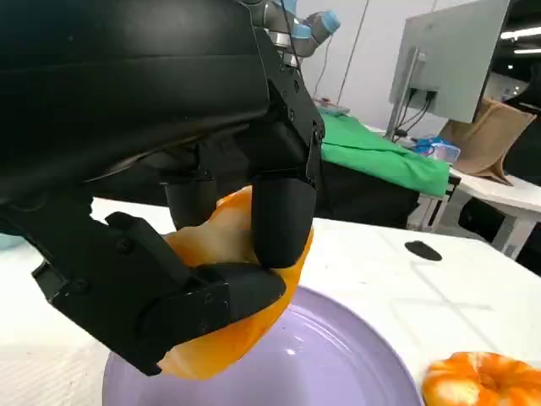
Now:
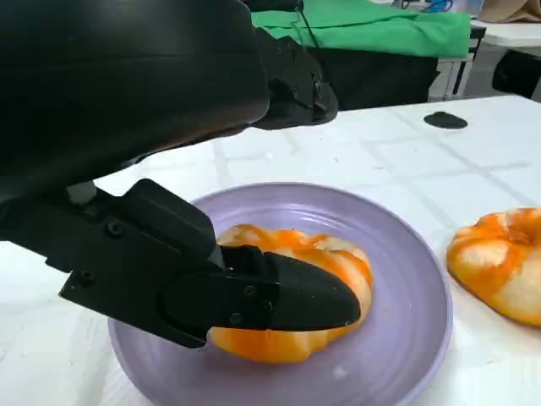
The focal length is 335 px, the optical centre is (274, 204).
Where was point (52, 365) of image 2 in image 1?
out of view
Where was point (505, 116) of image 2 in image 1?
[473, 258]
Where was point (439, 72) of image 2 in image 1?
[419, 204]
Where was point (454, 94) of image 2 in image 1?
[429, 225]
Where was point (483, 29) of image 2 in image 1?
[459, 178]
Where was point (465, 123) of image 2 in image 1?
[439, 257]
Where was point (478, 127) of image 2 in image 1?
[451, 263]
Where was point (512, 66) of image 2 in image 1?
[477, 210]
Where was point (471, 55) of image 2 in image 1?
[447, 196]
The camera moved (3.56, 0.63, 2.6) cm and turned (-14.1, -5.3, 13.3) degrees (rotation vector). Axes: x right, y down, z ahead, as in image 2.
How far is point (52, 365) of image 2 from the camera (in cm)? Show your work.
In image 1: out of view, so can't triangulate
Depth ~ 18.8 cm
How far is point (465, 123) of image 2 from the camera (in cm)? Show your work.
In image 1: (439, 257)
Lens distortion: small
Corrected for the turn = (439, 257) rotated by (14.1, 5.3, -13.3) degrees = (479, 130)
Parallax in x = 479 - 465 = 14 px
Pixels from centre = 479 - 274 = 205 px
Depth = (focal length * move right - pixels from centre * move ahead) / parallax = (335 * 3.56 - 205 * 2.6) / 14 = (1192.6 - 533) / 14 = 659.6 / 14 = 47.1 cm
